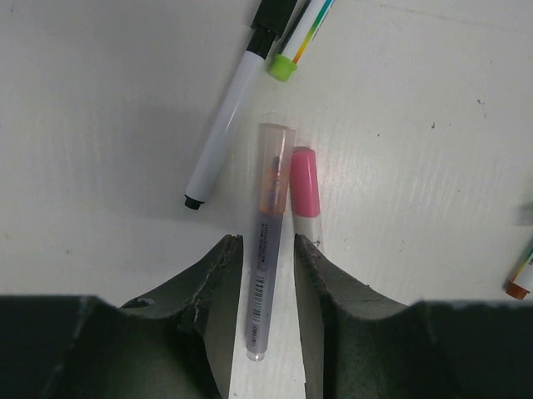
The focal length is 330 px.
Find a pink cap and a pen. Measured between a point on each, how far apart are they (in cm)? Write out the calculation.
Pink cap: pixel (304, 180), depth ≈ 14.9 cm
Pen: pixel (278, 136), depth ≈ 14.9 cm
Gap across the image ≈ 2.3 cm
Depth gap = 14.9 - 14.9 = 0.0 cm
Total distance = √(gap across the image² + depth gap²) = √(2.3² + 0.0²) = 2.3 cm
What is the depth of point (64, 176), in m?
0.140
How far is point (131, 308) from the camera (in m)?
0.069
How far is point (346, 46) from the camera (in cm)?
14.6
